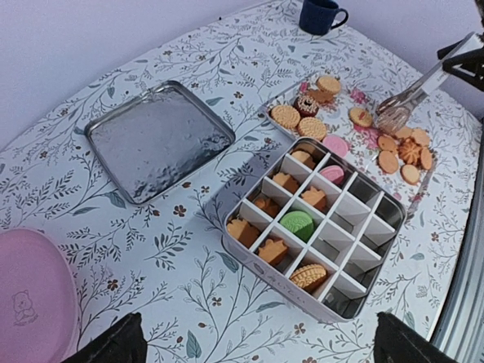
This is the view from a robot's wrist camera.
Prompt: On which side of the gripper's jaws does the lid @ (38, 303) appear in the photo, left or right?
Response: Left.

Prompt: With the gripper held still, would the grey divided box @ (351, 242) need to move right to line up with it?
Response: No.

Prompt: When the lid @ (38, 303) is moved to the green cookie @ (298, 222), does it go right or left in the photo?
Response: Right.

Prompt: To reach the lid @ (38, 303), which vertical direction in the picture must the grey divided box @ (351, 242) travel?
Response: Down.

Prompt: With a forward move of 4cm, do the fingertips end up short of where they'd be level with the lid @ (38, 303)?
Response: Yes.

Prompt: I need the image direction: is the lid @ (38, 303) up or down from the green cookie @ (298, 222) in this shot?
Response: Down.

